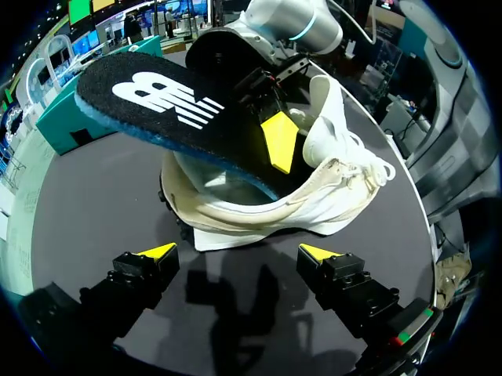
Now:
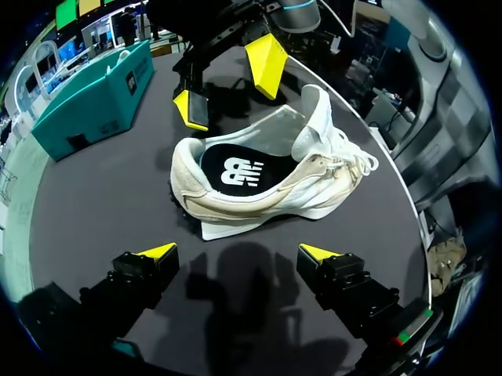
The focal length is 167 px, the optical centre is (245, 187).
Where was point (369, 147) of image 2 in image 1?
[385, 154]
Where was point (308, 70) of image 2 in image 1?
[323, 72]
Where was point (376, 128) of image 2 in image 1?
[390, 136]
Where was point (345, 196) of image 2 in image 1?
[360, 210]
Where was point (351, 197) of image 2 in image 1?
[365, 211]
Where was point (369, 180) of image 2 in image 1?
[385, 192]
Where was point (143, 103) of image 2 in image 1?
hidden
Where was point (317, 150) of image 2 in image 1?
[335, 157]
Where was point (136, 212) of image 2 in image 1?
[132, 214]
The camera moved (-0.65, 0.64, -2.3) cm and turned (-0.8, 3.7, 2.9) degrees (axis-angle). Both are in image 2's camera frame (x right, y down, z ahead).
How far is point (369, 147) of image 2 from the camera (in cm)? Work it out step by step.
Same point in image 1: (385, 154)
Lens distortion: too large to triangulate
Estimated depth ≈ 32.7 cm
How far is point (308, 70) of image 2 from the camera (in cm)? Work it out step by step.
Same point in image 1: (323, 72)
Lens distortion: too large to triangulate
Estimated depth ≈ 54.4 cm
